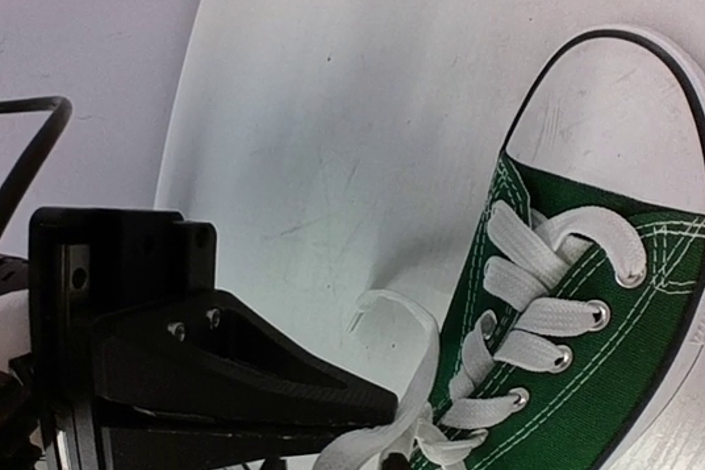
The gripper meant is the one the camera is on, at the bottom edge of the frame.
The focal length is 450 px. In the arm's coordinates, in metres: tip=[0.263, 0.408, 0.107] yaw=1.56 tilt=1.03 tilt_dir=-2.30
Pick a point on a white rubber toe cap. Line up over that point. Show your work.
White rubber toe cap: pixel (607, 123)
Going straight down, the gripper lands at: (459, 430)
Error right in the image: about 0.043 m
Error up in the image: about 0.086 m
Image right, in the arm's axes = (cos(yaw), sin(yaw)) = (cos(1.56), sin(1.56)) = (0.011, 1.000)
Image up, in the arm's axes = (-sin(yaw), cos(yaw)) = (-1.000, 0.011)
Move = error right * image right + error up * image up = 0.043 * (0.011, 1.000) + 0.086 * (-1.000, 0.011) = (-0.086, 0.044) m
Goal = tip + move = (0.263, 0.408) + (-0.086, 0.044) = (0.177, 0.452) m
Distance to move = sqrt((-0.086)^2 + 0.044^2) = 0.097 m
Lined up before moving (within 0.02 m)? 0.097 >= 0.02, so no
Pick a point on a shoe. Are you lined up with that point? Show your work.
Shoe: pixel (587, 299)
Going straight down, the gripper lands at: (459, 430)
Error right in the image: about 0.031 m
Error up in the image: about 0.037 m
Image right, in the arm's axes = (cos(yaw), sin(yaw)) = (cos(1.56), sin(1.56)) = (0.011, 1.000)
Image up, in the arm's axes = (-sin(yaw), cos(yaw)) = (-1.000, 0.011)
Move = error right * image right + error up * image up = 0.031 * (0.011, 1.000) + 0.037 * (-1.000, 0.011) = (-0.037, 0.031) m
Goal = tip + move = (0.263, 0.408) + (-0.037, 0.031) = (0.226, 0.439) m
Distance to move = sqrt((-0.037)^2 + 0.031^2) = 0.048 m
Lined up (within 0.02 m)? 0.048 >= 0.02, so no
